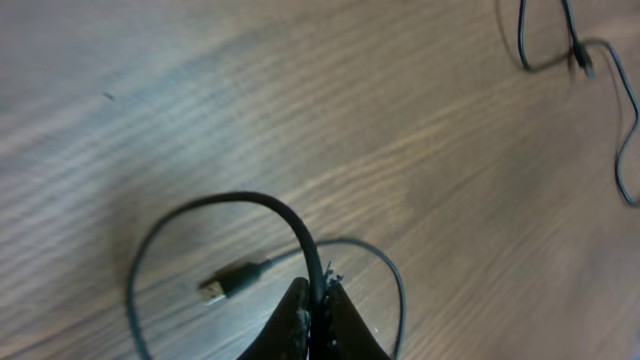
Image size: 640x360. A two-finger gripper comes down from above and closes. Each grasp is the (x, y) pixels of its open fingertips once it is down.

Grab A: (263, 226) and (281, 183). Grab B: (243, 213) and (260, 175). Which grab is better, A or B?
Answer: A

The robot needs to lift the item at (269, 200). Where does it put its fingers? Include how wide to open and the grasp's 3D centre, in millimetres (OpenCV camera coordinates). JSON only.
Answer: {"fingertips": [[264, 223], [281, 186]], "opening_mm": 29, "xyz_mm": [-35, 17, 236]}

